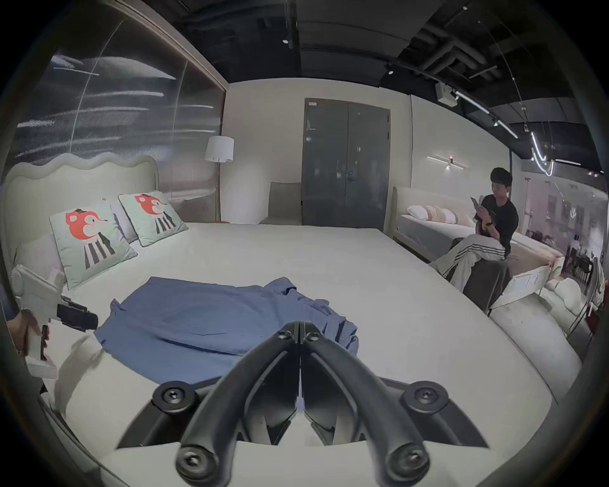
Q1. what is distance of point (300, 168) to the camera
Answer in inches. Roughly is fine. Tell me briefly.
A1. Along the camera's viewing axis, point (300, 168) is 105 inches out.

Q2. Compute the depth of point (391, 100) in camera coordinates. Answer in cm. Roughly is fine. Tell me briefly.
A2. Relative to the camera, point (391, 100) sits at a depth of 225 centimeters.

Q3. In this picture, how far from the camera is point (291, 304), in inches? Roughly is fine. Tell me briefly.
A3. Relative to the camera, point (291, 304) sits at a depth of 16 inches.

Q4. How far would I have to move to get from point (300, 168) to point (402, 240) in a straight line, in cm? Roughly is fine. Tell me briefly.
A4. The Euclidean distance from point (300, 168) to point (402, 240) measures 193 centimeters.

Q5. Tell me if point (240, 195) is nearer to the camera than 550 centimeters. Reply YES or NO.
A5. YES

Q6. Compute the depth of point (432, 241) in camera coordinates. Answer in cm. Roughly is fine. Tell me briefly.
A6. The z-distance from the camera to point (432, 241) is 175 centimeters.

